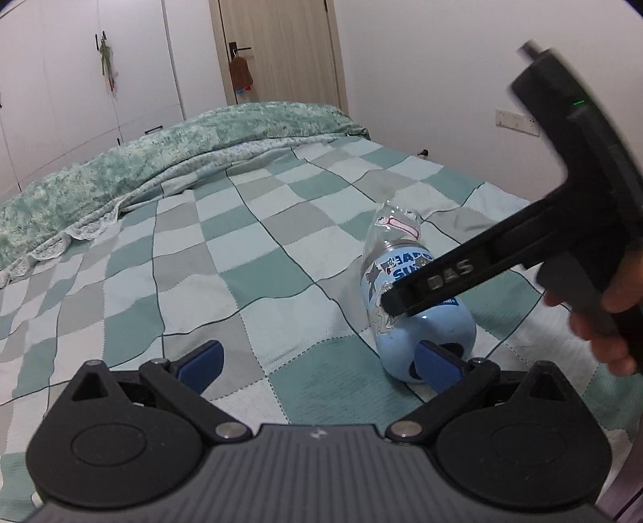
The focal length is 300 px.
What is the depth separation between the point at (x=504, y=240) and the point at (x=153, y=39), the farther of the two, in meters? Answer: Depth difference is 1.098 m.
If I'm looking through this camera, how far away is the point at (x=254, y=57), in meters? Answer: Looks like 1.585 m.
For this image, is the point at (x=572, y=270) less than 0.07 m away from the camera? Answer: no
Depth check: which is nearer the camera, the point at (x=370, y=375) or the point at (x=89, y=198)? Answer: The closer one is the point at (x=370, y=375).
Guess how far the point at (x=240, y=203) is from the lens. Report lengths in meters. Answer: Maybe 0.587 m.
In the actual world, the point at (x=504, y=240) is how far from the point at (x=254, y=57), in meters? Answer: Around 2.085 m.
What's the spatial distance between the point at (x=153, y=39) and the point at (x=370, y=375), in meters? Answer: My estimate is 2.063 m.
